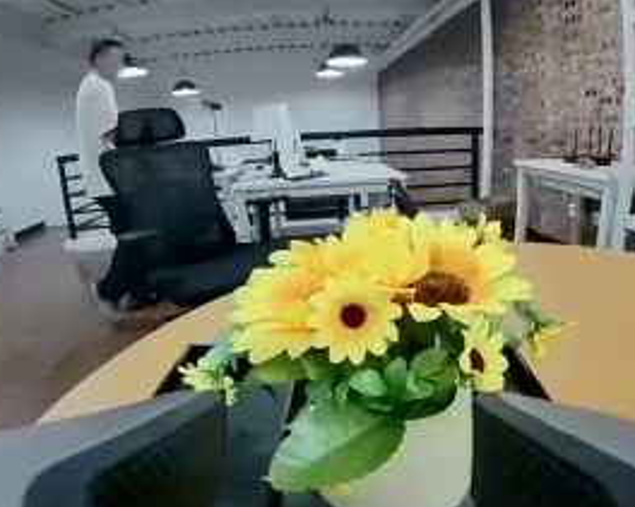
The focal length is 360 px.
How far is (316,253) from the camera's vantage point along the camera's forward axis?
0.20m

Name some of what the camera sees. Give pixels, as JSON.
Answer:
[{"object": "sunflower pot", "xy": [398, 452]}]

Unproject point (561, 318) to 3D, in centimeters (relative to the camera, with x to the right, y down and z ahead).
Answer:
(29.9, 8.6, 39.3)

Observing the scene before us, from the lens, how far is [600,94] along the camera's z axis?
1.85 m

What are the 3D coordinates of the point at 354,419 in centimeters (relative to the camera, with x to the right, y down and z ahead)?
(1.7, 7.8, 16.5)

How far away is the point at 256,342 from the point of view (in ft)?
0.55

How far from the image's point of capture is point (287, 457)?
0.515 feet

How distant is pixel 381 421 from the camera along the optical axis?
164mm

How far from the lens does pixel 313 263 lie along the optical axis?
7.84 inches

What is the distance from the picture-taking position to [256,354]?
6.30 inches

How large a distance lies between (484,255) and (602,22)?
272.3 cm

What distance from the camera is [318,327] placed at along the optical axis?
15.0 cm
